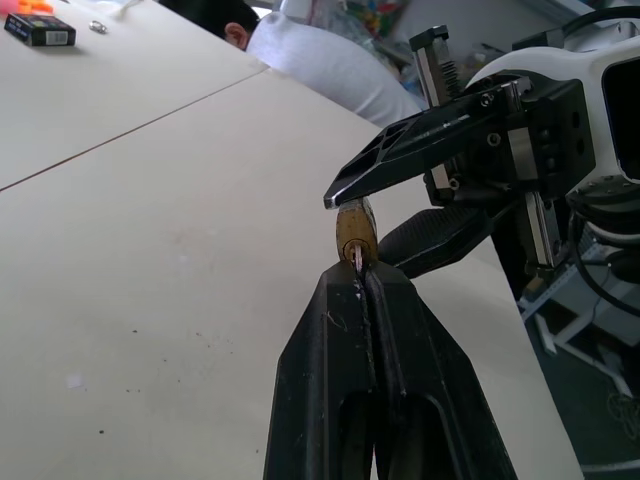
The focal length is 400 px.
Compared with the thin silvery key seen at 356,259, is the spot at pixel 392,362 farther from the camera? no
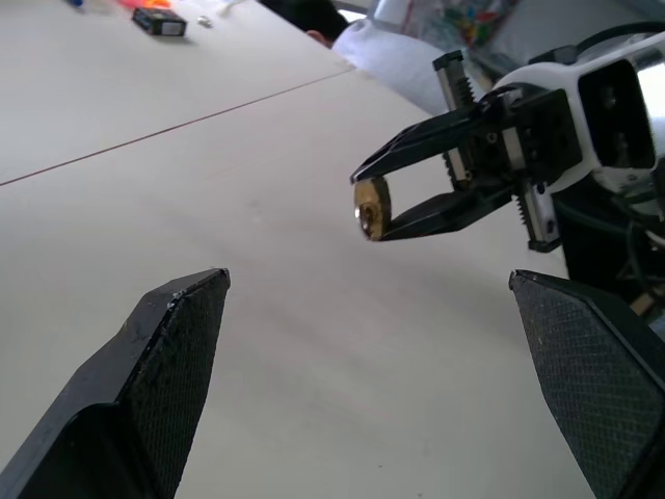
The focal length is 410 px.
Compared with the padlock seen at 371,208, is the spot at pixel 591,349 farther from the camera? no
